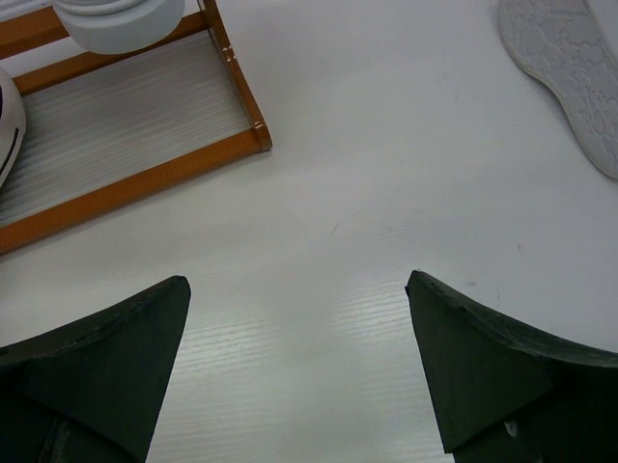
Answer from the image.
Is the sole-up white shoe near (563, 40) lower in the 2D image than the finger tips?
No.
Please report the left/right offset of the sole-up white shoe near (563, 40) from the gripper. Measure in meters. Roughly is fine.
I'd say 0.24 m right.
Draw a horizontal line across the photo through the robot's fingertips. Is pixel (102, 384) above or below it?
Pixel (102, 384) appears below the robot's fingertips in the photo.
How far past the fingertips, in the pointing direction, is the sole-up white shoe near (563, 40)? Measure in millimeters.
The sole-up white shoe near (563, 40) is 272 mm ahead.
